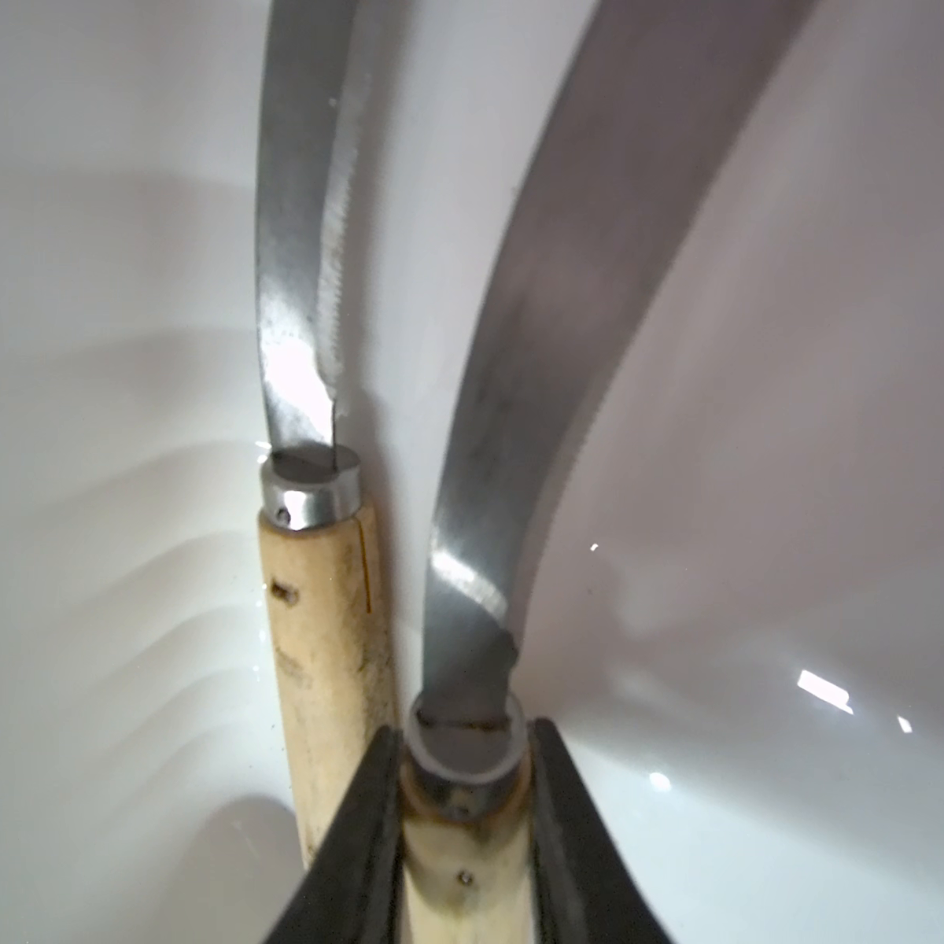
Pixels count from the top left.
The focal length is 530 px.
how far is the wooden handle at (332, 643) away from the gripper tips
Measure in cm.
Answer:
Around 3.2 cm, I'd say.
